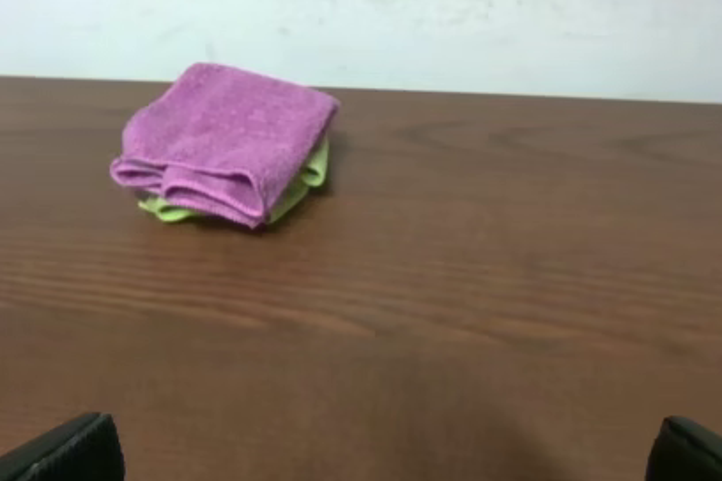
Question: Project the fingertip-to-green cloth at (310, 179) vector onto the approach axis: how long is it? Reply in plain English.
Answer: In the pointing direction, the distance still to close between the jaws and the green cloth at (310, 179) is 320 mm.

Question: Forward gap along the gripper's pointing direction between gripper tips and the purple cloth at (220, 142)? Reply in plain English.
Answer: Measured along the approach axis, the fingertips are short of the purple cloth at (220, 142) by 314 mm.

Question: The green cloth at (310, 179) on the left side of the tool?
Answer: yes

Question: side-to-side offset of the purple cloth at (220, 142) from fingertips
Reply in plain English.
Answer: The off-center distance of the purple cloth at (220, 142) from the gripper centerline is 110 mm to the left.

